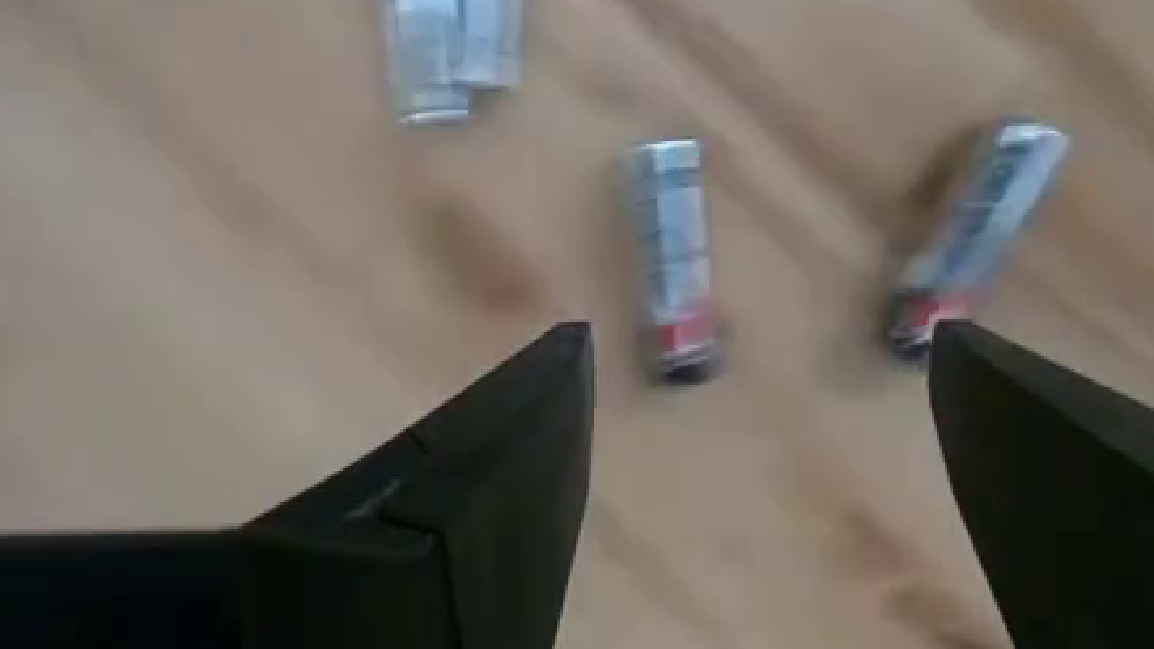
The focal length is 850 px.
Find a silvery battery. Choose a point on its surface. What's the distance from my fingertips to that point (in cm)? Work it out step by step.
Where the fingertips would meet: at (774, 356), depth ≈ 10.9 cm
Silvery battery: at (943, 278), depth ≈ 16.8 cm
Ahead = object depth - fingertip depth = 16.8 - 10.9 = 5.9 cm
Right of the fingertips ≈ 3.9 cm
Down from the fingertips ≈ -0.5 cm
Total distance = √(ahead² + right² + down²) = √(5.9² + 3.9² + (-0.5)²) = 7.1 cm
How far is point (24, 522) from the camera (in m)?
0.228
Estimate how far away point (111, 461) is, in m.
0.218
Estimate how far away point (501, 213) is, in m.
0.184
